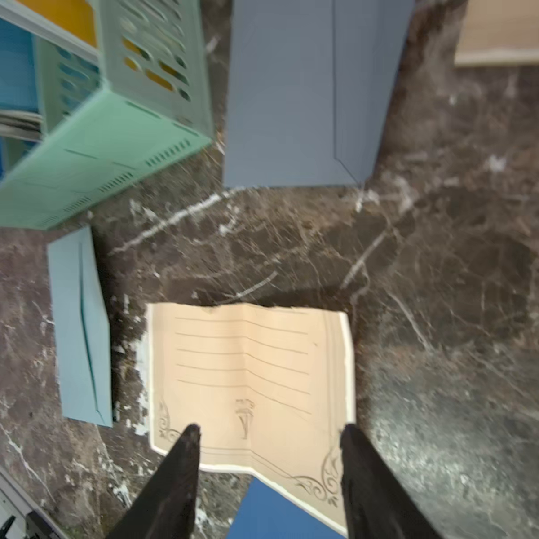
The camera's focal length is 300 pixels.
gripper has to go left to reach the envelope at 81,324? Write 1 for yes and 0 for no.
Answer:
1
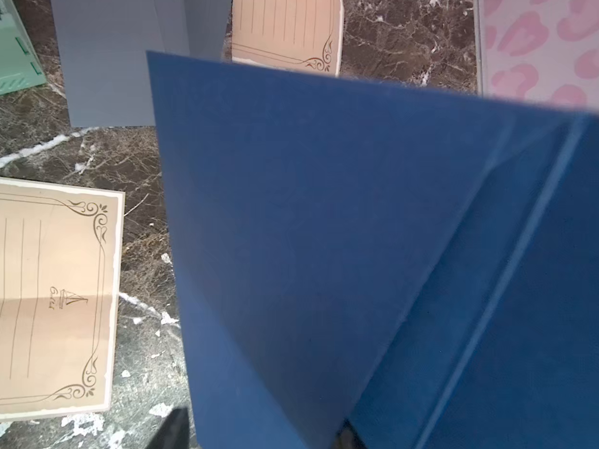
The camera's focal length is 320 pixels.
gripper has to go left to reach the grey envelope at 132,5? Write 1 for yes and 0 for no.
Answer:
1
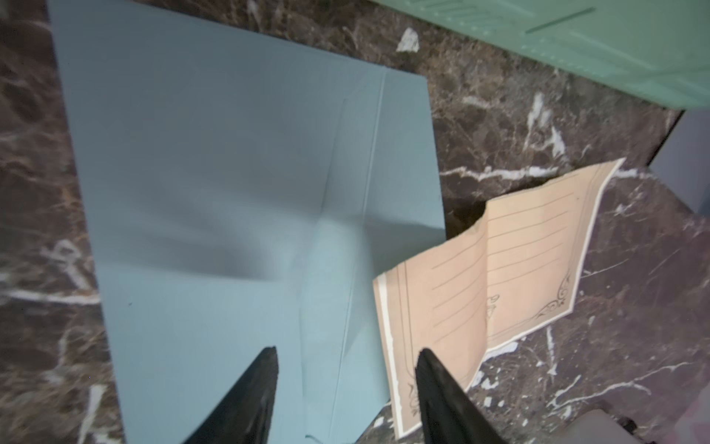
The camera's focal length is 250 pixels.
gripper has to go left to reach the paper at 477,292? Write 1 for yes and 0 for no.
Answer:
0
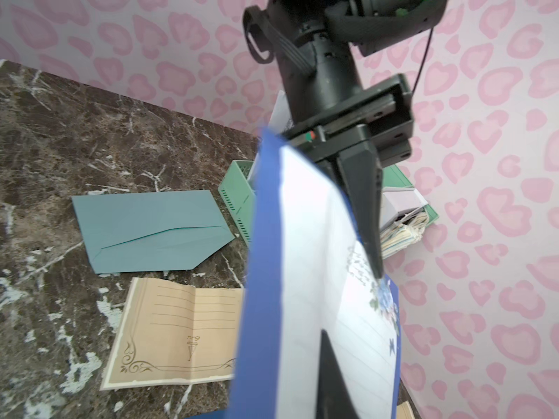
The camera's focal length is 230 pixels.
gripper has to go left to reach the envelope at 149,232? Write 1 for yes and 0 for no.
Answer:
1
